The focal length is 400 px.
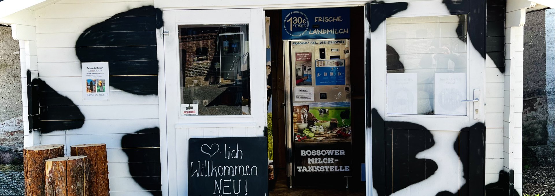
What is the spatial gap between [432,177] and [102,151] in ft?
9.39

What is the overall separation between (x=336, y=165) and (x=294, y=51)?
1462 mm

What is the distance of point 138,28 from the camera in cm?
376

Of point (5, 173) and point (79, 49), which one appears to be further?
point (5, 173)

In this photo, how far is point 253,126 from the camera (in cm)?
375

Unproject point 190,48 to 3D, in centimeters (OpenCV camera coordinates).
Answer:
(-80, -45, 373)

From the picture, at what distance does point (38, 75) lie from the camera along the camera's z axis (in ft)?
12.6

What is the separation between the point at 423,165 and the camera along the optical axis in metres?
3.52

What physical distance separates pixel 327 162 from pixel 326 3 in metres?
2.08

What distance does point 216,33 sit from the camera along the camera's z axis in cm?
370

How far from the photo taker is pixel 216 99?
376cm

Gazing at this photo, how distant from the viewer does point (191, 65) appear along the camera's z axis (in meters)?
3.74

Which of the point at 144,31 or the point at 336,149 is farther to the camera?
the point at 336,149

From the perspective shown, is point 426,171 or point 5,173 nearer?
point 426,171

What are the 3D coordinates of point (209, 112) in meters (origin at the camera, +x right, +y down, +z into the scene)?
(-0.64, 0.13, 3.77)

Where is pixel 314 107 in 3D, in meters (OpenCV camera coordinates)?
(0.44, 0.12, 4.84)

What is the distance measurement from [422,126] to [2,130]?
5748 millimetres

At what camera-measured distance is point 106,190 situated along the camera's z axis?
3529 millimetres

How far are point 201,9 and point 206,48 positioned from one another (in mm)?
356

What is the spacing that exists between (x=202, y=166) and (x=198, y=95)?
66cm

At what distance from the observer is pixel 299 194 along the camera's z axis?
4691mm
